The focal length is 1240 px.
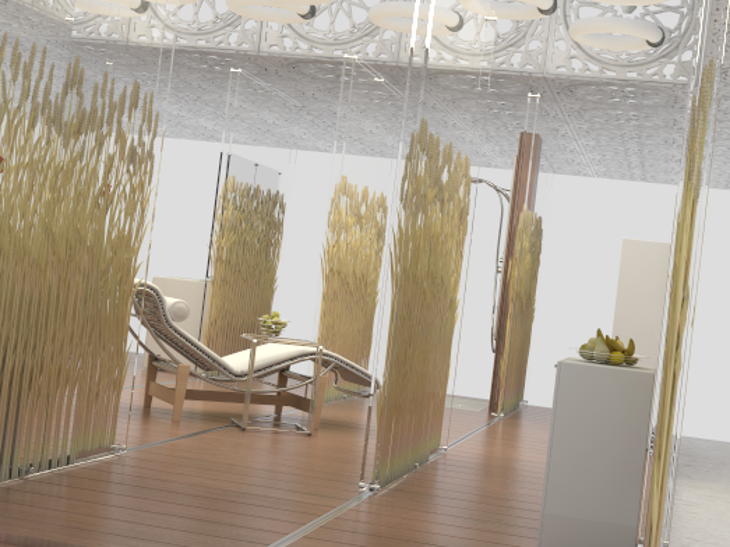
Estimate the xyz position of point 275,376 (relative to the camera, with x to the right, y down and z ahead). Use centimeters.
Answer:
(-83, 95, 1152)

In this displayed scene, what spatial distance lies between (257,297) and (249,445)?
4812 mm

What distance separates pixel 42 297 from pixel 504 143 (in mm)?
10158

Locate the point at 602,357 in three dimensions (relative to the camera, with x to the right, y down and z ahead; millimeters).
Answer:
(921, 328, 4780)

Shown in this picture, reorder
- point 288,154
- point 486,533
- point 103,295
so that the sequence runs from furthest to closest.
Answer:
point 288,154
point 103,295
point 486,533

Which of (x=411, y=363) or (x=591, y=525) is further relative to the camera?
(x=411, y=363)

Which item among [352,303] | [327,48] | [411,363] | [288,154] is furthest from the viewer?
[288,154]

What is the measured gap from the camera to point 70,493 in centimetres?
481

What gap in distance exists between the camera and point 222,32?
10747 mm

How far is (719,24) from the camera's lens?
378cm

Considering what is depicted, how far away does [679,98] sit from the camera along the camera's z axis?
10301mm

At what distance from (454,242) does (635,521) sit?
254 cm

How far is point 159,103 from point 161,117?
0.07 meters

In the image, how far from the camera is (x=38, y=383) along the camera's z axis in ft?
16.5

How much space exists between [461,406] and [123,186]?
18.9 feet

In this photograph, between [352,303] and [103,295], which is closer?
[103,295]

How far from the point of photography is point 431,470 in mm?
6502

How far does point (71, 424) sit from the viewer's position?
17.5ft

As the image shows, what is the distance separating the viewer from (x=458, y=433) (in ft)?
27.7

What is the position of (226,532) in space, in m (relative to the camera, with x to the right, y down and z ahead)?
(-0.49, 0.92, 4.41)

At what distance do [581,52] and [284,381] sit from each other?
3808 millimetres

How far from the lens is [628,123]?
12.0 metres
